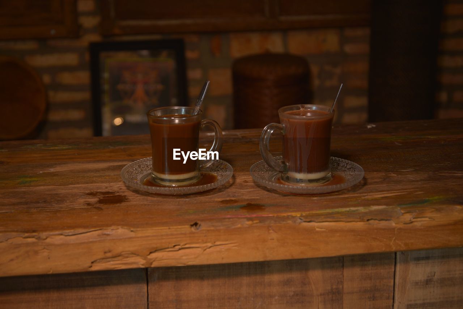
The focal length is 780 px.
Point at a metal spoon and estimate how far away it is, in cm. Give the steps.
Pixel: (200, 97)
Edge pixels: (193, 114), (208, 80)
Span in the image = √((208 − 193)² + (114 − 80)²) = 37 px
Actual span ≈ 4.5 cm
Depth = focal length × actual span ÷ span in the image = 780 × 4.5 ÷ 37 = 94.9 cm
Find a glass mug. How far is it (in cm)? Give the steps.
Pixel: (301, 144)
Edge pixels: (299, 184), (303, 105)
Span in the image = √((303 − 299)² + (184 − 105)²) = 79 px
Actual span ≈ 9.4 cm
Depth = focal length × actual span ÷ span in the image = 780 × 9.4 ÷ 79 = 92.8 cm
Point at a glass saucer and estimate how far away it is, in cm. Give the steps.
Pixel: (144, 172)
Edge pixels: (122, 178), (230, 177)
Span in the image = √((230 − 122)² + (178 − 177)²) = 108 px
Actual span ≈ 13.5 cm
Depth = focal length × actual span ÷ span in the image = 780 × 13.5 ÷ 108 = 97.5 cm
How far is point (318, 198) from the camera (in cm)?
90.3
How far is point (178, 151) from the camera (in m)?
0.929
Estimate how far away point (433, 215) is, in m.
0.867
